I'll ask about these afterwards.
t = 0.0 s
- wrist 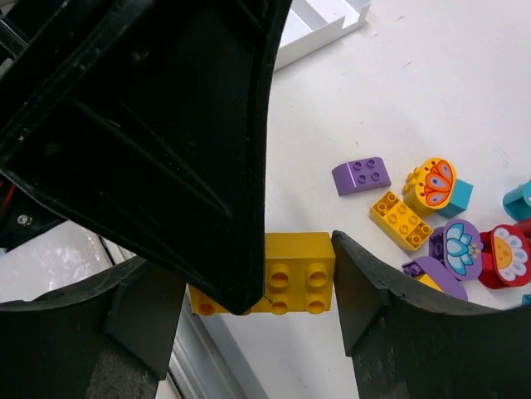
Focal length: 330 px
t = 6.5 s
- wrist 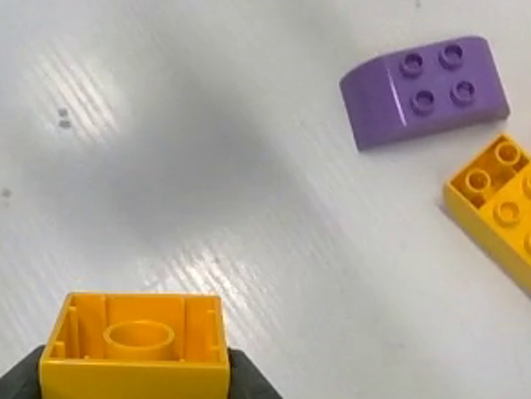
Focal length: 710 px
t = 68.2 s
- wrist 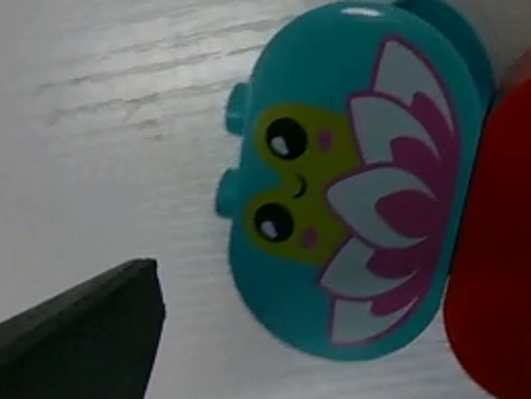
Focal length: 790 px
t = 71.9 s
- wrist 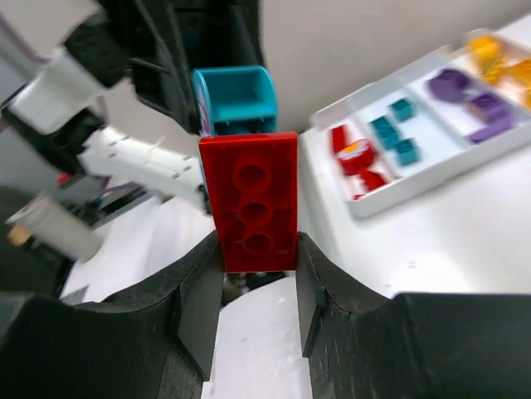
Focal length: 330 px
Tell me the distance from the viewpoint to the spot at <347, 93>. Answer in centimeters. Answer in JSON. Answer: {"value_cm": 71.8}
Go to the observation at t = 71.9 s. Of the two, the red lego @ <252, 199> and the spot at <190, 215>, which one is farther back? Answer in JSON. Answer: {"value": "spot at <190, 215>"}
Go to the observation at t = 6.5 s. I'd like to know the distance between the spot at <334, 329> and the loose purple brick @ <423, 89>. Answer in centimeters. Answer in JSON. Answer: {"value_cm": 9.9}
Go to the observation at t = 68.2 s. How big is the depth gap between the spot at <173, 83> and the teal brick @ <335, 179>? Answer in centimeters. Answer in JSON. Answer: {"value_cm": 3.8}
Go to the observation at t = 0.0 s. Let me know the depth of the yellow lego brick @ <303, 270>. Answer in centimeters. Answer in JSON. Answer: {"value_cm": 13.6}
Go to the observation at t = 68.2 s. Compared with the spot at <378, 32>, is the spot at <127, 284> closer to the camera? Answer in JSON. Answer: {"value": false}
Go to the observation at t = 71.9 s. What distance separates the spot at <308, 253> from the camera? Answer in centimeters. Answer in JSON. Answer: {"value_cm": 11.3}
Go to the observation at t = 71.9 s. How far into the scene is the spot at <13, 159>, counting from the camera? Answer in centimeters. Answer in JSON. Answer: {"value_cm": 226.0}
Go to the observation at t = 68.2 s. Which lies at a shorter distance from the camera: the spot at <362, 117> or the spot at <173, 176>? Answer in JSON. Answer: {"value": "spot at <362, 117>"}
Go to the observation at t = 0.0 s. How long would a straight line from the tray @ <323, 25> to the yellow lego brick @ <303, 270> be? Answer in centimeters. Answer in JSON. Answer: {"value_cm": 39.8}
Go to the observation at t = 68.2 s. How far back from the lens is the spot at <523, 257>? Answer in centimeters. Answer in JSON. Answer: {"value_cm": 12.4}
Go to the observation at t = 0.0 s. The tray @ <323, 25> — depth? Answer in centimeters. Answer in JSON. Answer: {"value_cm": 43.3}
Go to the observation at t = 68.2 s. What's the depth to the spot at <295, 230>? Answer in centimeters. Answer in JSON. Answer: {"value_cm": 13.5}
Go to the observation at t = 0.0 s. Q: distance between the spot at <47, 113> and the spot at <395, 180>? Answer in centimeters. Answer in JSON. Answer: {"value_cm": 36.9}
